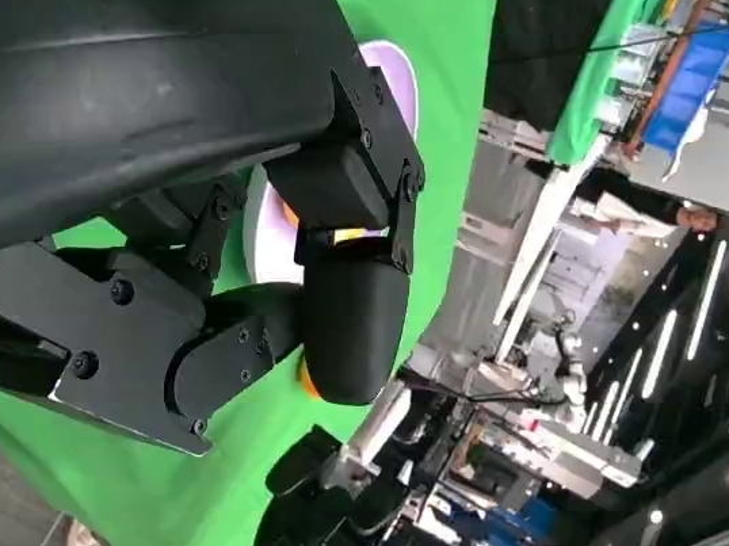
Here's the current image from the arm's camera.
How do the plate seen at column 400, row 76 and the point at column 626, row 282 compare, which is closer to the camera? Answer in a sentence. Out of the plate seen at column 400, row 76 and the point at column 626, row 282, closest to the camera is the plate seen at column 400, row 76.
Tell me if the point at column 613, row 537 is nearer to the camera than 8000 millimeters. yes
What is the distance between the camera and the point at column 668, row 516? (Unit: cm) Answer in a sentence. The point at column 668, row 516 has a depth from the camera of 408.8 centimeters.
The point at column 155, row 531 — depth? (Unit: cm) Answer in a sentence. The estimated depth of the point at column 155, row 531 from the camera is 38.0 centimeters.
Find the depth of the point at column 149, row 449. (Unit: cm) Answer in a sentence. The point at column 149, row 449 lies at roughly 33.0 centimeters from the camera.
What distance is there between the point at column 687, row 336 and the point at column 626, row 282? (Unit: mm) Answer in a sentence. Going straight from the point at column 687, row 336 to the point at column 626, row 282 covers 677 millimeters.
